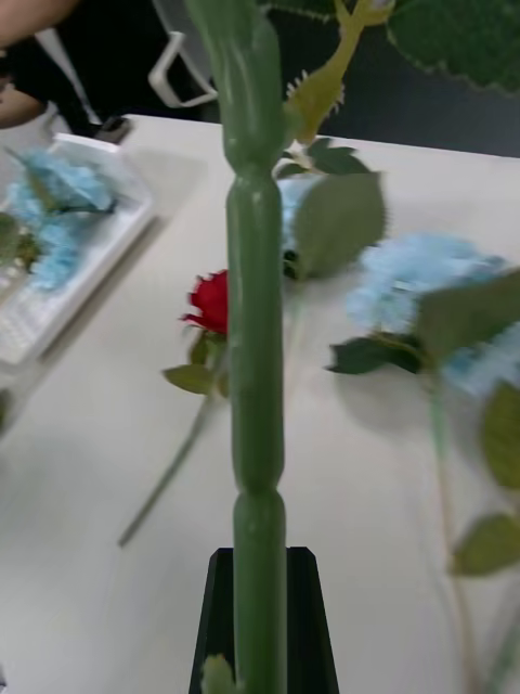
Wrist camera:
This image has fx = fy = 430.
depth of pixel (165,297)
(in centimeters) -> 58.8
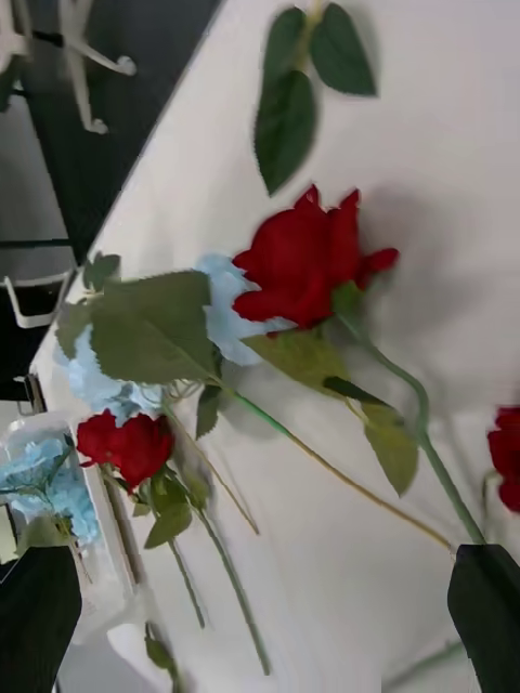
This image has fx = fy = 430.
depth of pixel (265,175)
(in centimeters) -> 29.1
